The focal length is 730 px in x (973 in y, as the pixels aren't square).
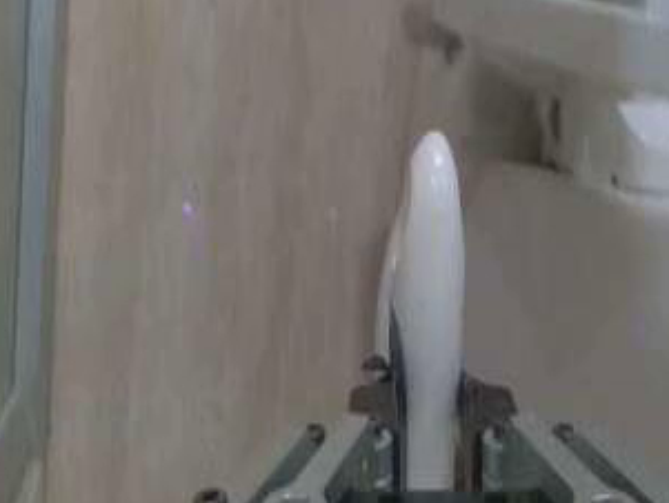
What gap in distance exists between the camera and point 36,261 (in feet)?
2.16

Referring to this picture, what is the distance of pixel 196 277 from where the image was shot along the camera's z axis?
68.8 centimetres

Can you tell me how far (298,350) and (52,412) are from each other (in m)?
0.22

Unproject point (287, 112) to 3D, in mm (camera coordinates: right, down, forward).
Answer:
(-45, -100, 692)

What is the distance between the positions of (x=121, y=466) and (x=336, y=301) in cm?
22.5

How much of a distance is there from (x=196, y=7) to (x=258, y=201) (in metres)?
0.14

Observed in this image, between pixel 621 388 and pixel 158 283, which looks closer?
pixel 621 388

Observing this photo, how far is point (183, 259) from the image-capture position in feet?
2.25

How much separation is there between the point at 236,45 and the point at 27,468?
13.27 inches

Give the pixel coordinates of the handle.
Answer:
(427, 250)

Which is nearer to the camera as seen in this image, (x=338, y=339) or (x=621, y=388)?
(x=621, y=388)

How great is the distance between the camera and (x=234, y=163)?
0.69m

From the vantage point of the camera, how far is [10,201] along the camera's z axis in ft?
2.04

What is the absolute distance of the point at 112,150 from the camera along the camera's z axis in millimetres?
663

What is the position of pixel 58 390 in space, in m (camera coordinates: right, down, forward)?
(-0.243, 0.091, 0.673)

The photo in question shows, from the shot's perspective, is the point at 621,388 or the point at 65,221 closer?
the point at 621,388

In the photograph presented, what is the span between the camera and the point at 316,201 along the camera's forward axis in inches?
27.90

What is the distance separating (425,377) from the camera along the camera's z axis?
0.598 ft
